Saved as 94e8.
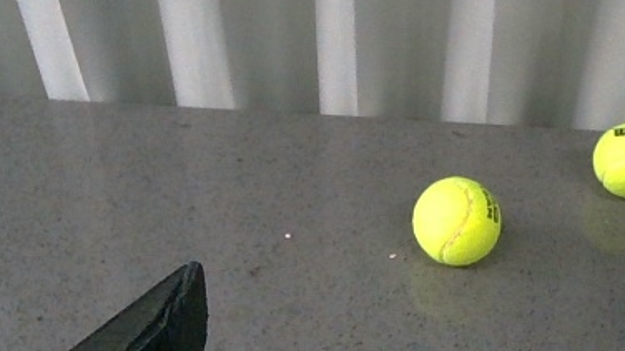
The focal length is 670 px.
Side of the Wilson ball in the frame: right.
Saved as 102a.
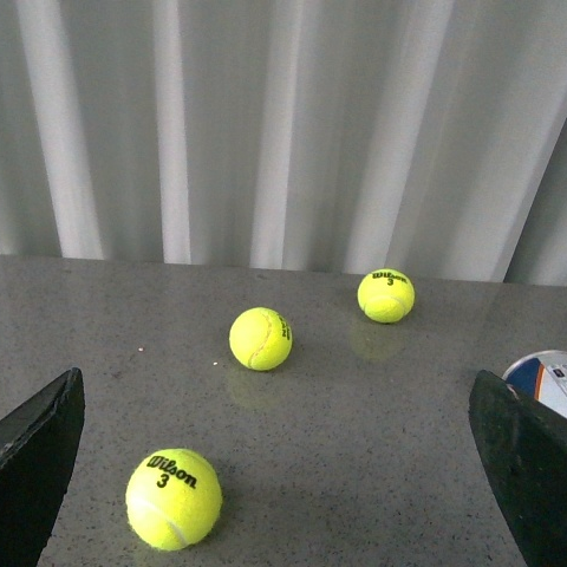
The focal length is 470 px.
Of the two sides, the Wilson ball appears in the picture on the left.
